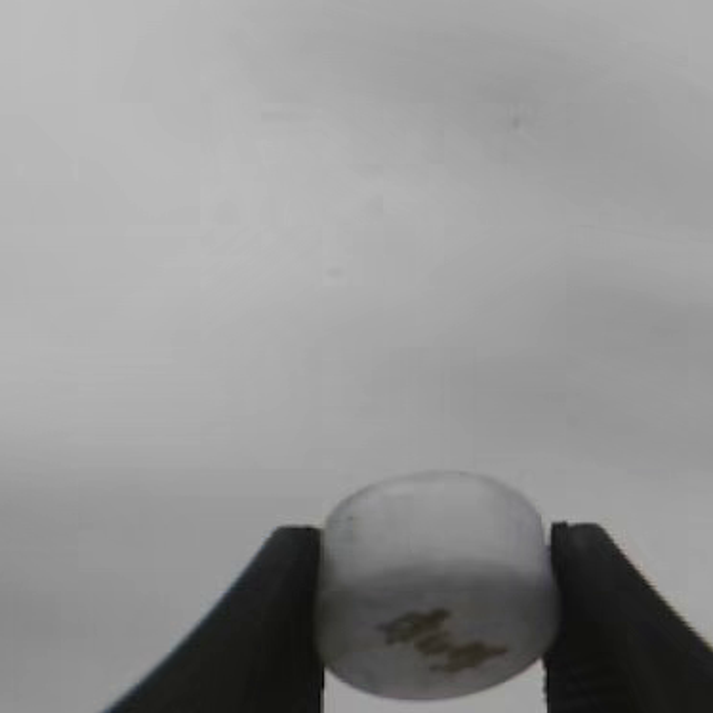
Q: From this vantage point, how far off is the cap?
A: The camera is 9.9 cm from the cap.
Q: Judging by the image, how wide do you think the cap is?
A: 2.6 cm or so.
